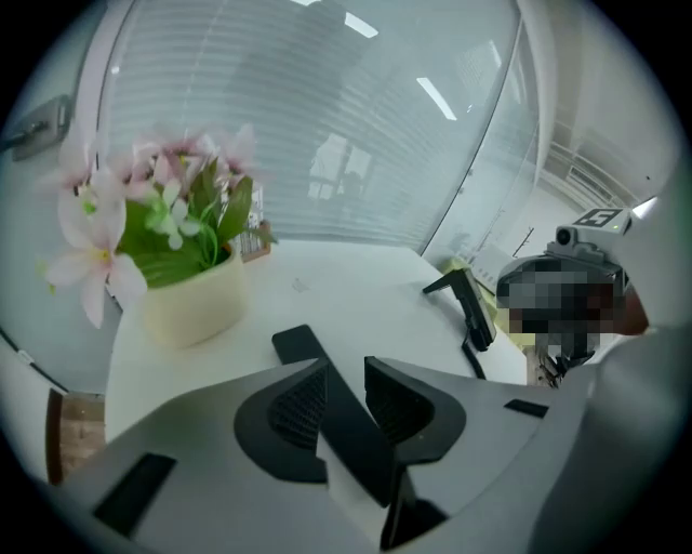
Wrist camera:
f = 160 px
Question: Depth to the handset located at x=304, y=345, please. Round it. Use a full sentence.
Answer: Measured from the camera, the handset located at x=304, y=345 is 16 centimeters away.

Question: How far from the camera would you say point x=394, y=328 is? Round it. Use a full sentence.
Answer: From where the picture was taken, point x=394, y=328 is about 25 centimeters away.

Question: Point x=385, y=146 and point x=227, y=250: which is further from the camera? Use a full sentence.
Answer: Comparing point x=227, y=250 and point x=385, y=146, the more distant object is point x=385, y=146.

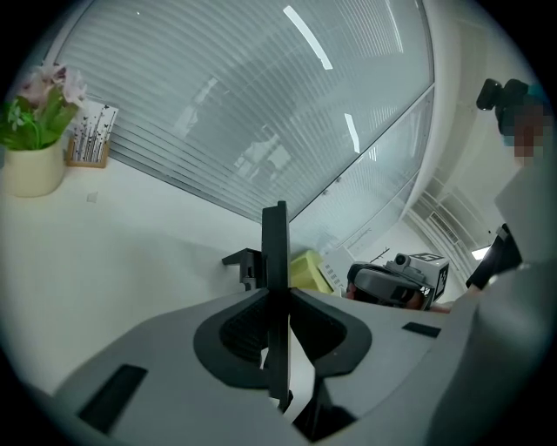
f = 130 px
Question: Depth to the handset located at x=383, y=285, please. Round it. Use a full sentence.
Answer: Measured from the camera, the handset located at x=383, y=285 is 13 centimeters away.

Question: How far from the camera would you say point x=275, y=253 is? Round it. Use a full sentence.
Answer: From where the picture was taken, point x=275, y=253 is about 11 centimeters away.

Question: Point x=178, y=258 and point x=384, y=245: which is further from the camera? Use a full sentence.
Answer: Comparing point x=384, y=245 and point x=178, y=258, the more distant object is point x=384, y=245.

